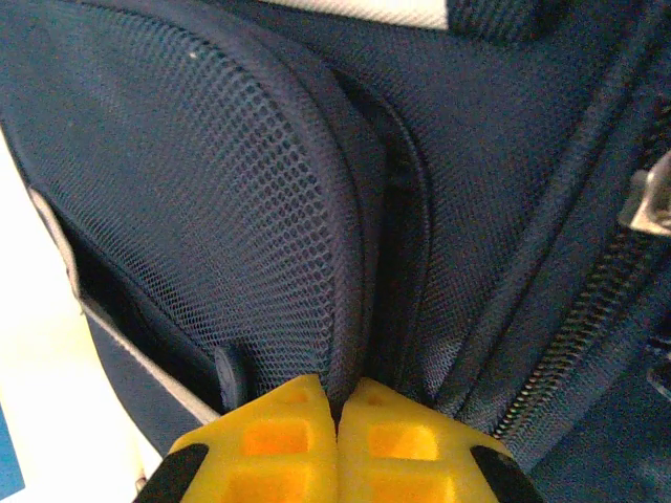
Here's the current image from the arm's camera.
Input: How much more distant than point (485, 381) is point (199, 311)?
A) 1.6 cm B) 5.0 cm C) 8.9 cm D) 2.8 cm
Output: D
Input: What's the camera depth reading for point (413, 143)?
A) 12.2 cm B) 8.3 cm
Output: B
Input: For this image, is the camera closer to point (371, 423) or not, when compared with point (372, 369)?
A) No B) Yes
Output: B
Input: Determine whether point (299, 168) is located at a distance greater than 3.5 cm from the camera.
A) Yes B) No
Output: A
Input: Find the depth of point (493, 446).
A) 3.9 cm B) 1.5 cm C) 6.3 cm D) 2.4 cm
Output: C
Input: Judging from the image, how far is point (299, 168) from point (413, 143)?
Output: 2.5 cm.
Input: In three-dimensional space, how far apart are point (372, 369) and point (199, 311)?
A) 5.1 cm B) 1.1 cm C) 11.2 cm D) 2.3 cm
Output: A
